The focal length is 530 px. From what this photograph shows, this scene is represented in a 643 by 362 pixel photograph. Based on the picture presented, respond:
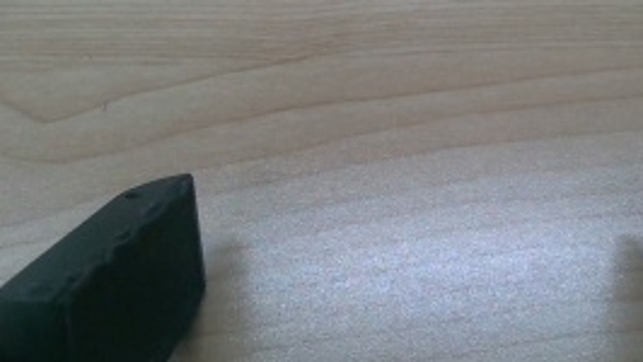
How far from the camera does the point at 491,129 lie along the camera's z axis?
108mm

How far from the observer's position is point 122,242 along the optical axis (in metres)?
0.069

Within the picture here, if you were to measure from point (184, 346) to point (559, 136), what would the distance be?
0.275 feet

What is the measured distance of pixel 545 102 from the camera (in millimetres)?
110

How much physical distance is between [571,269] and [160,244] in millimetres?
71

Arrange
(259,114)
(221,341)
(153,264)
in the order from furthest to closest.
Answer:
(259,114)
(221,341)
(153,264)

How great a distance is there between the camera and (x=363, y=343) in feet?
0.302

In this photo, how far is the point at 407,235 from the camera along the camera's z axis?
100 mm

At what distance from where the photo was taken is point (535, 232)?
0.097m

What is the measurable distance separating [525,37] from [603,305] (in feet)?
0.209

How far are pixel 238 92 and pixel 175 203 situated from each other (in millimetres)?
45

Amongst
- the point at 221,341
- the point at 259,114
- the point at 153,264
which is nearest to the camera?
the point at 153,264

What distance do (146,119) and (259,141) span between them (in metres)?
0.026

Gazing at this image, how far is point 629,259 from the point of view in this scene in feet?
0.304

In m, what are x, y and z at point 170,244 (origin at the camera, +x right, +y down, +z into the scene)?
(-0.021, 0.009, 0.079)

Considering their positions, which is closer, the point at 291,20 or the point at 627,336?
the point at 627,336

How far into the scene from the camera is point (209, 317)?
0.098m

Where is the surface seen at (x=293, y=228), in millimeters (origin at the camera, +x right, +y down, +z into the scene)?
(-5, 9, 104)

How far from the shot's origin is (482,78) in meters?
0.114

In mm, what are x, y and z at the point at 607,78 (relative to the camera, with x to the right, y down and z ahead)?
(65, -23, 111)

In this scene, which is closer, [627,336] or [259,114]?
[627,336]

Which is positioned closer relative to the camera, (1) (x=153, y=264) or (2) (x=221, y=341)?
(1) (x=153, y=264)

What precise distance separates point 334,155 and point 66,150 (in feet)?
0.185
